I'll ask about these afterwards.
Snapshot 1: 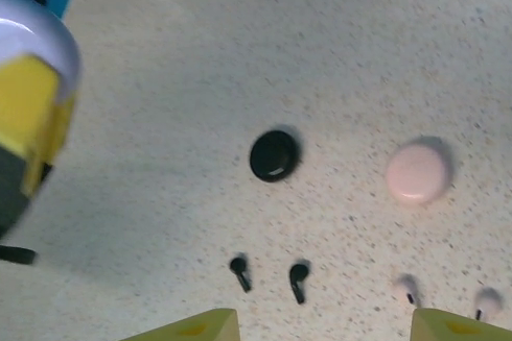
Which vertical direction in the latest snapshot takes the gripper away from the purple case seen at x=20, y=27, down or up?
down
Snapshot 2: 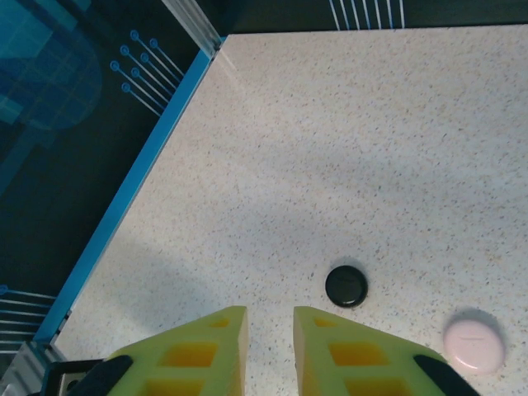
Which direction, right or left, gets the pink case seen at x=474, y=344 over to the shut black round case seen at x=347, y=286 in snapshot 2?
left
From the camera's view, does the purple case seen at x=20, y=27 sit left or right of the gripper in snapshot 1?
left
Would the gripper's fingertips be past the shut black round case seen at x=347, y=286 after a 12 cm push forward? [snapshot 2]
no
